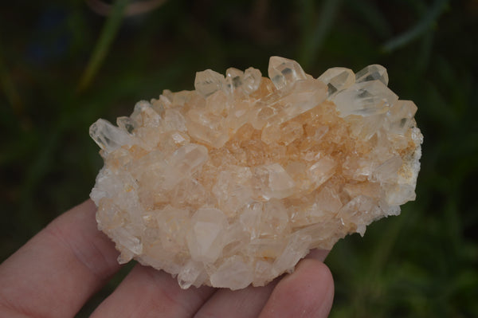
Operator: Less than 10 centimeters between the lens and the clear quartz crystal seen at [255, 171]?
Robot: No.
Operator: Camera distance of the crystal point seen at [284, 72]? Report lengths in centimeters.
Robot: Somewhere near 19.8 centimeters.
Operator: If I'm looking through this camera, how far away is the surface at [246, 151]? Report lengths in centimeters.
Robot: About 20.0 centimeters.
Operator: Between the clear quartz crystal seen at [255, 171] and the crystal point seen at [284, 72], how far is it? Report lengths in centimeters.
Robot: Close to 2.8 centimeters.
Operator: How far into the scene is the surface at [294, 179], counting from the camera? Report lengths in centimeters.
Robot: Somewhere near 19.5 centimeters.
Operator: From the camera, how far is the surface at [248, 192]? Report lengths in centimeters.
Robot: Depth: 19.3 centimeters.
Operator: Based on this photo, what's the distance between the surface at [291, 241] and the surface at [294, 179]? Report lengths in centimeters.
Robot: My estimate is 1.6 centimeters.
